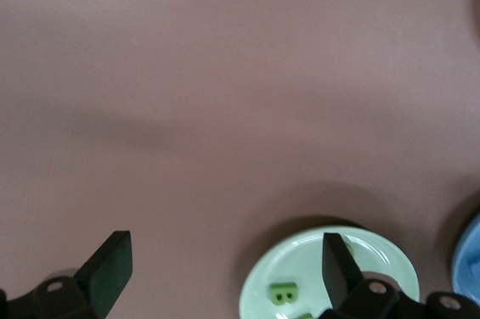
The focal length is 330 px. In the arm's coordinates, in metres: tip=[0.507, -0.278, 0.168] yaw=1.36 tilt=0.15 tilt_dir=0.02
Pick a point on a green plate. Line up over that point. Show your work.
Green plate: at (381, 259)
Going straight down, the gripper lands at: (231, 147)
Offset right in the image ~ 0.164 m
Offset up in the image ~ -0.137 m
Image right, in the arm's axes = (cos(yaw), sin(yaw)) = (cos(1.36), sin(1.36)) = (0.209, 0.978)
Image up, in the arm's axes = (-sin(yaw), cos(yaw)) = (-0.978, 0.209)
Move = offset right * image right + offset up * image up = 0.164 * (0.209, 0.978) + (-0.137) * (-0.978, 0.209) = (0.168, 0.132) m
Target = tip + move = (0.507, -0.278) + (0.168, 0.132) = (0.675, -0.146) m
Distance to move = sqrt(0.168**2 + 0.132**2) = 0.214 m
Lined up before the move (within 0.02 m)? 0.214 >= 0.02, so no
